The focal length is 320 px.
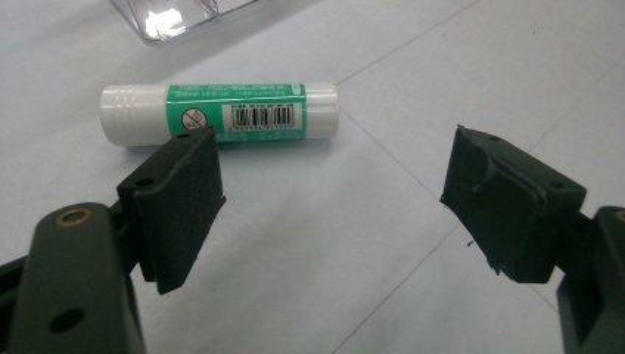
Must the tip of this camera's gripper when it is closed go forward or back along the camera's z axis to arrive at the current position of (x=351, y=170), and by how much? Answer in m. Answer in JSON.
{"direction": "forward", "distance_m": 0.040}

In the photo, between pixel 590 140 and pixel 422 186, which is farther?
pixel 590 140

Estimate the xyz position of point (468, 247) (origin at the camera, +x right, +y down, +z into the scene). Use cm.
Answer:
(6.6, 3.0, 13.5)

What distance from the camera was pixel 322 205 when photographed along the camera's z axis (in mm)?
138

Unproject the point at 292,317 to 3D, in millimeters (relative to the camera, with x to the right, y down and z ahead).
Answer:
(-7, 51, 116)

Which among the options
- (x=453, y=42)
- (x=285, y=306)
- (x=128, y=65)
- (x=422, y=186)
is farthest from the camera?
(x=453, y=42)

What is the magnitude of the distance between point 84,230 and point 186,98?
3.08 inches

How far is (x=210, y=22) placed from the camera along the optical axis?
18.8 centimetres

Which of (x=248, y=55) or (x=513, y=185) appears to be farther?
(x=248, y=55)

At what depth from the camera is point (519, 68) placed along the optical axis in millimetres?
190

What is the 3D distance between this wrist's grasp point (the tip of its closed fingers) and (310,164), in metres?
0.040

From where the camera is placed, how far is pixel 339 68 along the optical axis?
179 mm

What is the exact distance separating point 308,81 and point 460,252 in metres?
0.112

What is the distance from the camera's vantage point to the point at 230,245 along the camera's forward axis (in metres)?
0.127

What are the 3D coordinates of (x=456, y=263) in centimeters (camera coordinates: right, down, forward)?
(5.9, 3.5, 13.1)

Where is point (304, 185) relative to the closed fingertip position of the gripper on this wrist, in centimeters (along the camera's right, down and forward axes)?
(-0.8, 0.8, 3.5)

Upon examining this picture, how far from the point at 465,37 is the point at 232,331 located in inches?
8.17

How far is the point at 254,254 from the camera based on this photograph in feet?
0.413

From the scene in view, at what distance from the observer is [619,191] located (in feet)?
0.507

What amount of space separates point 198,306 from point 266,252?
31 mm

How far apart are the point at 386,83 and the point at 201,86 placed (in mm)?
98

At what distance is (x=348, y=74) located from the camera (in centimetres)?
17.7

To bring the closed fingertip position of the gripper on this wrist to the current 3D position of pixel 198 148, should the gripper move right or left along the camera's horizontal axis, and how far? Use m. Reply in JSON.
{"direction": "left", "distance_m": 0.037}

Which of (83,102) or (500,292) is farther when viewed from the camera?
(83,102)

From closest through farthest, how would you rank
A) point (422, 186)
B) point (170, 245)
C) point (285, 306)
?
point (170, 245), point (285, 306), point (422, 186)

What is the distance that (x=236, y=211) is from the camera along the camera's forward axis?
134 mm

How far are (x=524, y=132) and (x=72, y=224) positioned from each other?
193 millimetres
